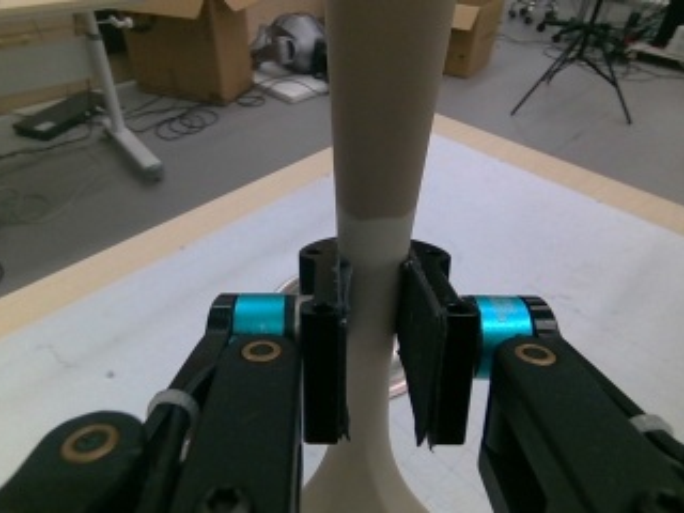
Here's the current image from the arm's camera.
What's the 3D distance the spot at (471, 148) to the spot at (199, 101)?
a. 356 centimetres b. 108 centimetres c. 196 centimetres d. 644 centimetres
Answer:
c
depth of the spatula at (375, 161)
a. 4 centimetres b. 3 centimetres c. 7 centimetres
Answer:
c
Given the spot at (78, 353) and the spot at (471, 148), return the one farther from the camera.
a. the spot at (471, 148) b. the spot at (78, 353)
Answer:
a
